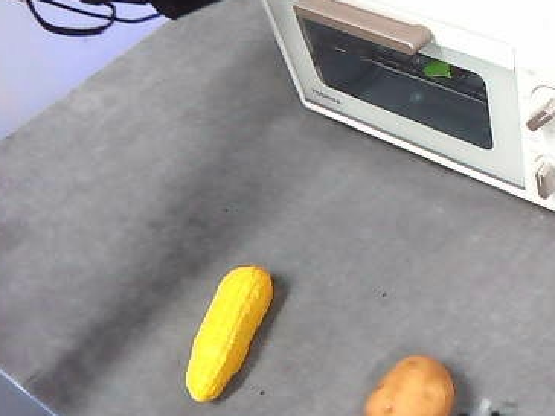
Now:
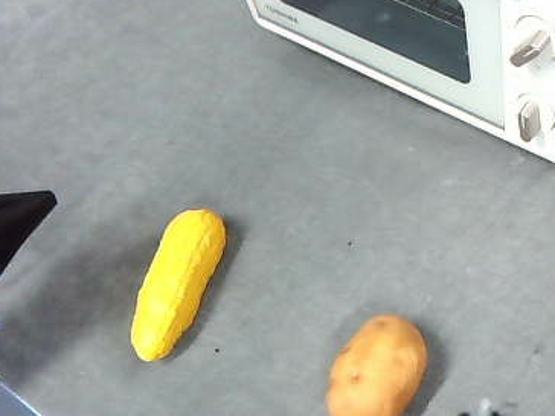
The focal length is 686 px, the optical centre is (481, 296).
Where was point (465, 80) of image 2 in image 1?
[488, 146]
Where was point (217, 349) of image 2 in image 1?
[262, 391]
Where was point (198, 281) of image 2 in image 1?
[247, 329]
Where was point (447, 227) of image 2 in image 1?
[473, 279]
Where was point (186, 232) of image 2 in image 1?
[237, 286]
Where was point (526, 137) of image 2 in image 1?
[544, 195]
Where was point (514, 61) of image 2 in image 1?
[530, 126]
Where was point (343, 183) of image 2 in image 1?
[379, 242]
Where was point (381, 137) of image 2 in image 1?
[413, 201]
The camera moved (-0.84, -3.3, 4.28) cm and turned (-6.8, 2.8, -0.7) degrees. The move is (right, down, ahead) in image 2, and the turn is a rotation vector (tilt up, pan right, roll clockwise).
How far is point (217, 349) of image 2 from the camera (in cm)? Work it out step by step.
Same point in image 1: (262, 391)
Lens distortion: small
Corrected for the turn = (262, 391) rotated by (6.8, -2.8, 0.7) degrees = (226, 307)
Parallax in y = 307 - 349 = -42 px
Pixels from centre = 307 - 296 = 11 px
Depth = (focal length * move down - pixels from centre * move ahead) / parallax = (686 * (-3.3) - 11 * 4.28) / (-42) = (-2263.8 - 47.08) / (-42) = -2310.88 / (-42) = 55.0 cm
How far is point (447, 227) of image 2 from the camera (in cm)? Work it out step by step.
Same point in image 1: (473, 279)
Lens distortion: small
Corrected for the turn = (473, 279) rotated by (6.8, -2.8, 0.7) degrees = (440, 196)
Parallax in y = 196 - 227 = -31 px
Pixels from centre = 196 - 296 = -100 px
Depth = (focal length * move down - pixels from centre * move ahead) / parallax = (686 * (-3.3) - (-100) * 4.28) / (-31) = (-2263.8 - (-428)) / (-31) = -1835.8 / (-31) = 59.2 cm
